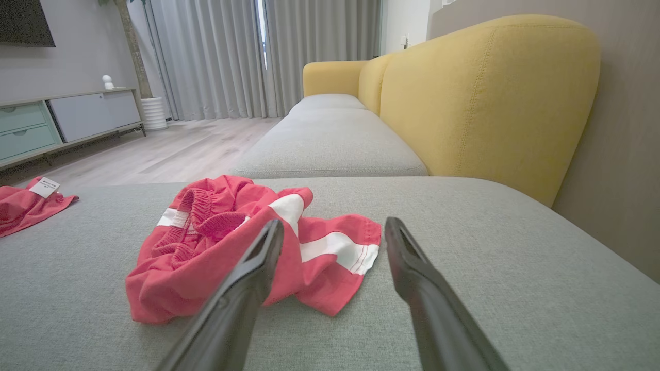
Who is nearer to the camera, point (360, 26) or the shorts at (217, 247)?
shorts at (217, 247)
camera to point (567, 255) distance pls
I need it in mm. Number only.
279
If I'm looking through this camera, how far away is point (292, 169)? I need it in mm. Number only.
671
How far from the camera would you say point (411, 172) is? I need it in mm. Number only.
680
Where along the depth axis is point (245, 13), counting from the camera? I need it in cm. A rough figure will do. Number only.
313
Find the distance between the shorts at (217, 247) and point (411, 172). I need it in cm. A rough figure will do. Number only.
60
